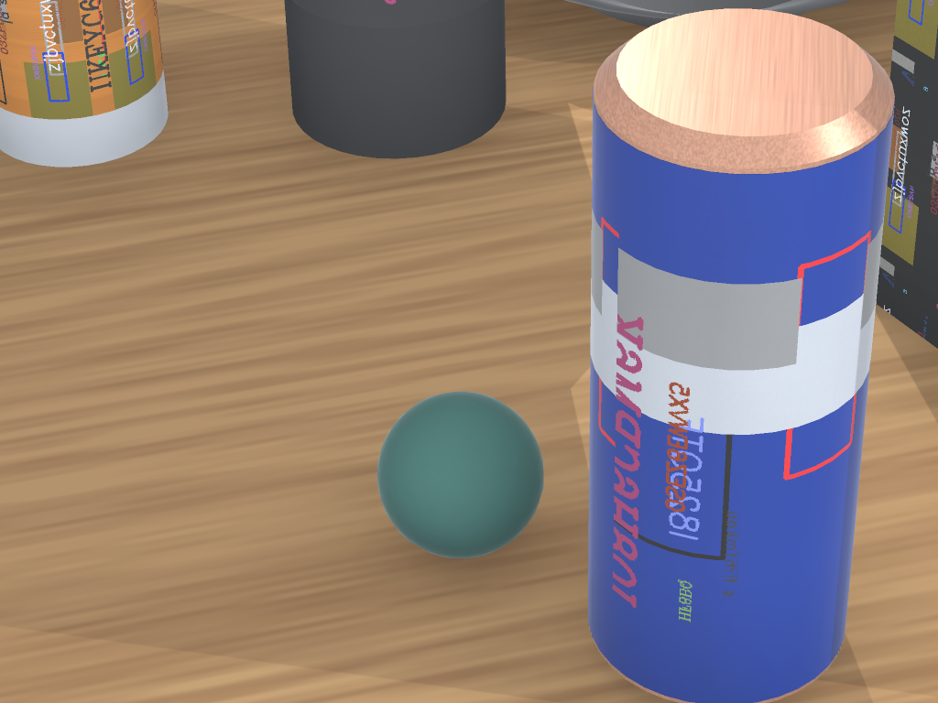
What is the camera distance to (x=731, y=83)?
16.83 inches

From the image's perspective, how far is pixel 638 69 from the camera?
432 millimetres

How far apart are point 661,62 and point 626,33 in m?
0.286

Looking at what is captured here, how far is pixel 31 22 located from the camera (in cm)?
63.8

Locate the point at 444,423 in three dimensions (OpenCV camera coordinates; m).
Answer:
(-0.005, 0.015, 0.512)

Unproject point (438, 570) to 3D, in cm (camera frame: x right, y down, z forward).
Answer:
(-0.7, 4.7, 52.8)

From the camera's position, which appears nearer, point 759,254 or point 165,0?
point 759,254

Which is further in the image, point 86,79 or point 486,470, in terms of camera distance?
point 86,79

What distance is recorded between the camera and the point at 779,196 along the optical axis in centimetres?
41.6

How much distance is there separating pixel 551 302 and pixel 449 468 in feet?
0.357

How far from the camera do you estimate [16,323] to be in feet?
1.987

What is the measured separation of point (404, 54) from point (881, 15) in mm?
160

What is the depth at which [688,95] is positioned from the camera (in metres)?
0.425

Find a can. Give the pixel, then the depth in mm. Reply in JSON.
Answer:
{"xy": [731, 348], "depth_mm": 435}

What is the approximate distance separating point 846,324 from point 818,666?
0.277ft

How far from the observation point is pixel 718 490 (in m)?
0.454

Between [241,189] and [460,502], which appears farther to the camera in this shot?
[241,189]

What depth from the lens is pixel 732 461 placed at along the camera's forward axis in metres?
0.450
